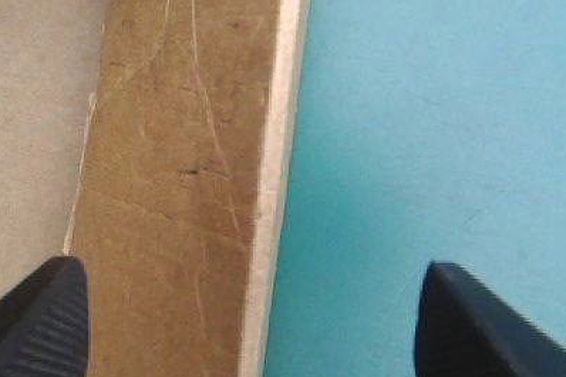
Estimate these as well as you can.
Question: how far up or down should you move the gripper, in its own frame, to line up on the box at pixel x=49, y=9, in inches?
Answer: The up/down offset of the box at pixel x=49, y=9 from the tool axis, in the gripper's frame, is 0.8 inches up.

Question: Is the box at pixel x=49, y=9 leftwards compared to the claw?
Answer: yes

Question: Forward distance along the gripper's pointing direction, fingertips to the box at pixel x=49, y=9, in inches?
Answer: To be level with the box at pixel x=49, y=9, the gripper must still advance 6.1 inches.

